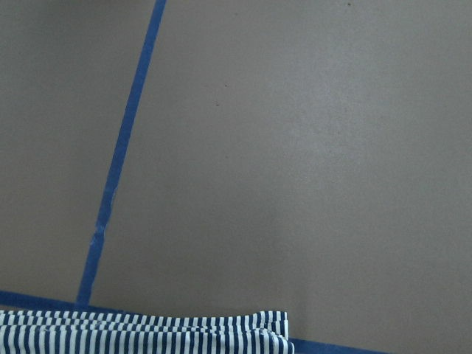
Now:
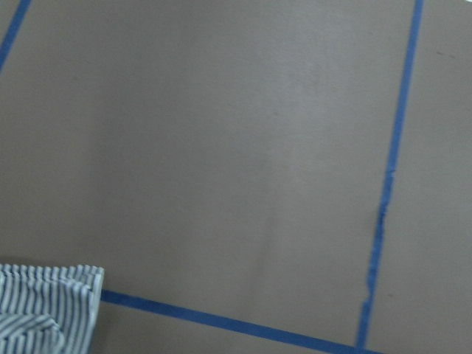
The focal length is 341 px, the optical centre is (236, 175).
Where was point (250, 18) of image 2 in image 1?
[399, 35]
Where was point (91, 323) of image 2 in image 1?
out of view
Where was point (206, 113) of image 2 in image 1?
[380, 136]
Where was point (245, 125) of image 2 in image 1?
[423, 145]
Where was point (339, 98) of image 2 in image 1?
out of view
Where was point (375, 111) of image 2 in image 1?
out of view
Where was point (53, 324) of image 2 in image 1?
out of view
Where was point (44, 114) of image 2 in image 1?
[211, 156]
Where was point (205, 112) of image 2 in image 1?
[378, 136]
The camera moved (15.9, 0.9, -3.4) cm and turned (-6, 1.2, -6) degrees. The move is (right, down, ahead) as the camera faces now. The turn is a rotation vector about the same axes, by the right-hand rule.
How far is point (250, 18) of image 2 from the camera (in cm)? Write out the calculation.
Same point in image 1: (399, 35)
Lens distortion: small
Without the rotation = (399, 35) rotated by (6, -1.2, 6) degrees = (414, 12)
Parallax in x = 414 - 250 = 164 px
Pixels from centre = 414 - 236 = 178 px
Depth = (focal length * move right - pixels from centre * move ahead) / parallax = (341 * 15.9 - 178 * (-3.4)) / 164 = (5421.9 - (-605.2)) / 164 = 6027.1 / 164 = 36.8 cm
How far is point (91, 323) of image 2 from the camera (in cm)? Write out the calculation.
Same point in image 1: out of view, so can't triangulate
Estimated depth ~ 28.9 cm
